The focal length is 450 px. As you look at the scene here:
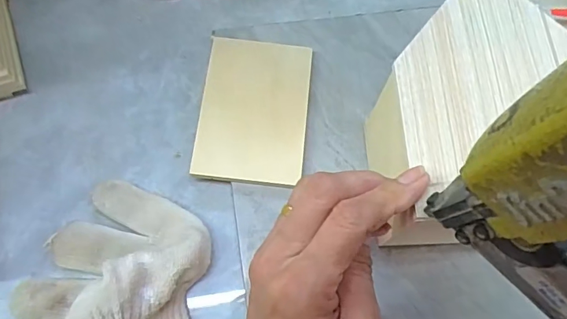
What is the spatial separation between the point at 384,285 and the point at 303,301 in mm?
110

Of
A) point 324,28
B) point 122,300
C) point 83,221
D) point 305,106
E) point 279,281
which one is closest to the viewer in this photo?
point 279,281

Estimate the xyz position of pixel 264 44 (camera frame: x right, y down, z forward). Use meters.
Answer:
(-0.014, -0.084, 0.328)

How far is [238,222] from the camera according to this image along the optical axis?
29.5 centimetres

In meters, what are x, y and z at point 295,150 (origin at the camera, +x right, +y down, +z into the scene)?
(0.008, -0.006, 0.305)

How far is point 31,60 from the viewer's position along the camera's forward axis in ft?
1.107

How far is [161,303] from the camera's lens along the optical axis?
0.852 ft

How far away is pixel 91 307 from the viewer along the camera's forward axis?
0.800 feet

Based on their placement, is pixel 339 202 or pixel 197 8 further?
pixel 197 8

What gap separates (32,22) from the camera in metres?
0.350

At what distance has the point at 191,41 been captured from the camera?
1.152ft

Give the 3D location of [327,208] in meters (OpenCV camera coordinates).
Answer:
(0.020, 0.023, 0.205)

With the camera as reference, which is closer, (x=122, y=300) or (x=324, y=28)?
(x=122, y=300)

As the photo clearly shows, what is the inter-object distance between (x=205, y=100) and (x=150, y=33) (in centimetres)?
8.4

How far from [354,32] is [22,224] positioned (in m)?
0.273

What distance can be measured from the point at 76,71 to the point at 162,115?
7.6 cm

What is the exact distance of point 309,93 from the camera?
324mm

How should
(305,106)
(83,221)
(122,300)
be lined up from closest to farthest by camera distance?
(122,300) → (83,221) → (305,106)

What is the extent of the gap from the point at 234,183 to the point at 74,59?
0.160m

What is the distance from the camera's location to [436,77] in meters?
0.241

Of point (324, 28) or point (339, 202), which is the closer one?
point (339, 202)

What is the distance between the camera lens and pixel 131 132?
0.321 m

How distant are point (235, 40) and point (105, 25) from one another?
0.359 feet
